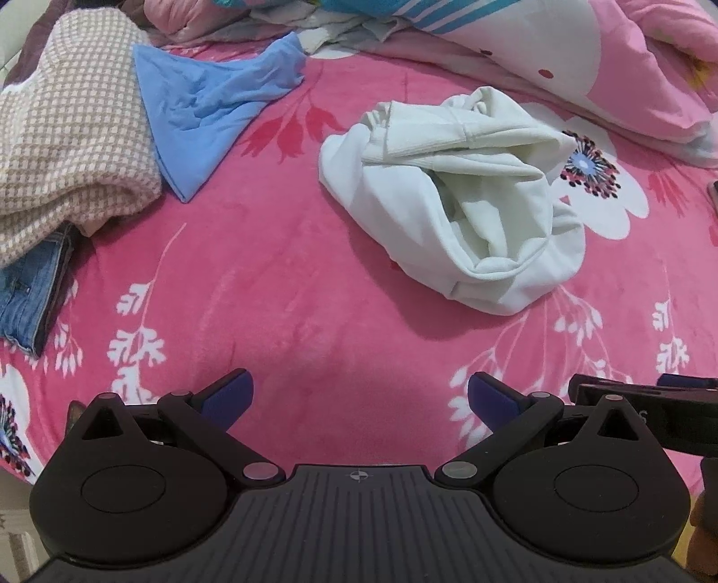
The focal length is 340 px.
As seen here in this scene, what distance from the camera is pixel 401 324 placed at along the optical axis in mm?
281

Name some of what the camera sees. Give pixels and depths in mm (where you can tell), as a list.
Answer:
- pink floral blanket (278, 287): 294 mm
- blue cloth (211, 107): 353 mm
- checked beige garment (72, 134)
- crumpled white garment (453, 202): 245 mm

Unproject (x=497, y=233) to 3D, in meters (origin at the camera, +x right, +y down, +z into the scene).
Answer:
(0.095, -0.046, 0.216)

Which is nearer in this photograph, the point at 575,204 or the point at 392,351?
the point at 392,351

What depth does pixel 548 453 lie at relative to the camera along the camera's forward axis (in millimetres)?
63

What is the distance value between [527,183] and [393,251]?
11.6 cm

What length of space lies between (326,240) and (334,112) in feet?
0.668

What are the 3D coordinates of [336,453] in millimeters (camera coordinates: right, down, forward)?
(-19, 119, 241)

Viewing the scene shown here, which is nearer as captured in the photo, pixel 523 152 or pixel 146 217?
pixel 523 152

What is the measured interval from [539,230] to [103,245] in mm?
438

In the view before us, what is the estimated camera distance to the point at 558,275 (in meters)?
0.242

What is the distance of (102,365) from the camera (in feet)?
0.851

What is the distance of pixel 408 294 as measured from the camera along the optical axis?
0.955 ft

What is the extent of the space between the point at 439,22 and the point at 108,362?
0.580 m

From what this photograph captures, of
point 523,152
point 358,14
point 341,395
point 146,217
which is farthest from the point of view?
point 358,14

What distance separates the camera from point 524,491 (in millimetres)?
53

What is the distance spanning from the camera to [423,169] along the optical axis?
22.2 centimetres

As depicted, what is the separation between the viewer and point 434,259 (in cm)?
21.3
